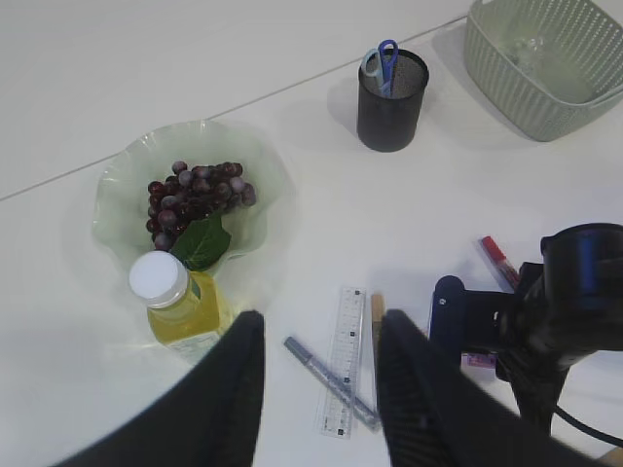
Give me the range from the camera to the black pen holder at (391, 102). I need it in centimeters.

About 55 cm.

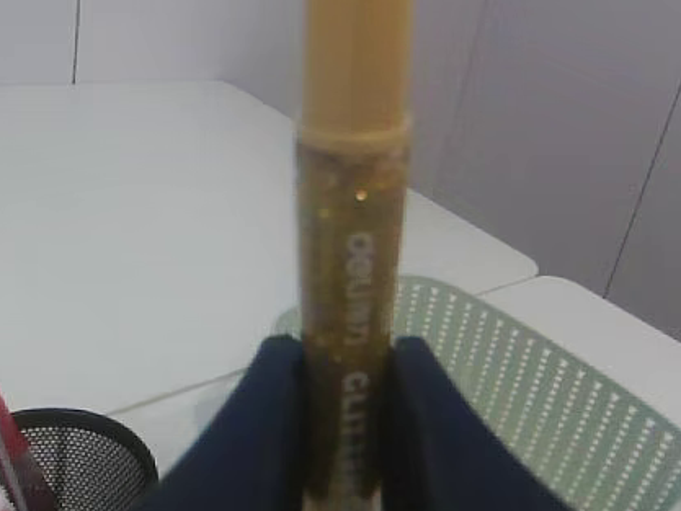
Give me the range from the camera to point (369, 175). I need it in centimeters.

About 9 cm.

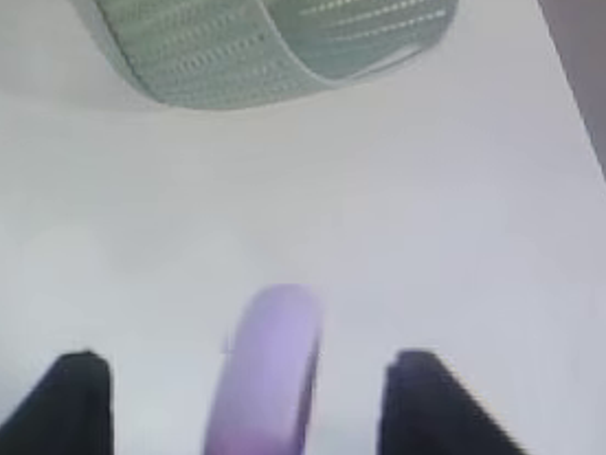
Give me the range from the camera to point (477, 181). I need it in centimeters.

About 66 cm.

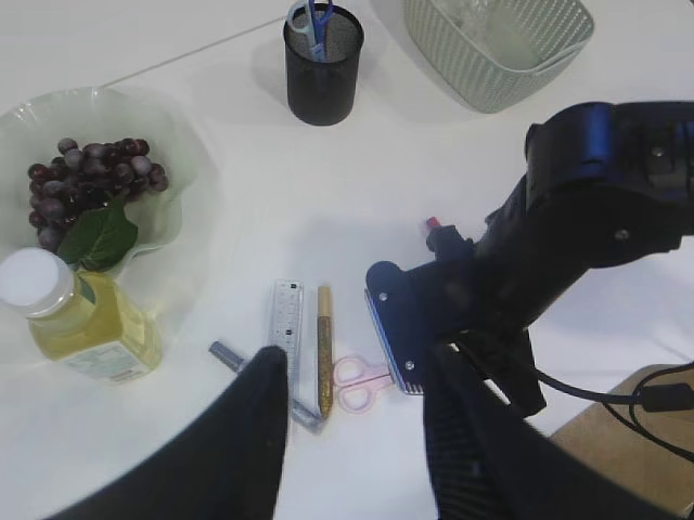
Give me the range from the camera to point (541, 241). I need it in centimeters.

About 28 cm.

